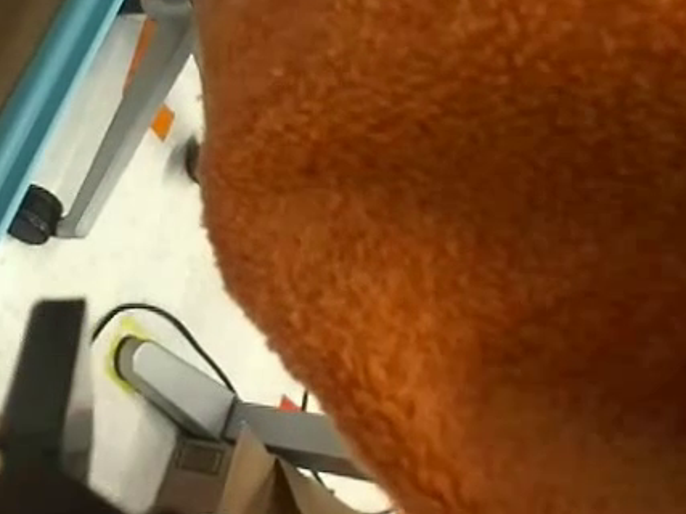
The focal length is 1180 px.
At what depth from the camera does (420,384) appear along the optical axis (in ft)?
0.46

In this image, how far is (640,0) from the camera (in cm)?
11.5

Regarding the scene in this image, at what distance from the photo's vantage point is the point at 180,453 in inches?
56.84

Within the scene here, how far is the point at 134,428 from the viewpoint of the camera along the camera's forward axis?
137.7cm

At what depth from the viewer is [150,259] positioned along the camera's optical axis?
138.8 centimetres

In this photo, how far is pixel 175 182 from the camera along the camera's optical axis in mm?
1417

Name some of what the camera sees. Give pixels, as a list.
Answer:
- towel (645, 85)

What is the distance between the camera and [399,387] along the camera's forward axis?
141 mm

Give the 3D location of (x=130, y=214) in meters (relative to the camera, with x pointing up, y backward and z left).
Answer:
(0.050, -1.353, 0.247)

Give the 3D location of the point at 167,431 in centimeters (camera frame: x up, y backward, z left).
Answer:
(-21.2, -143.0, 21.4)

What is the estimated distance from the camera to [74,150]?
1245mm
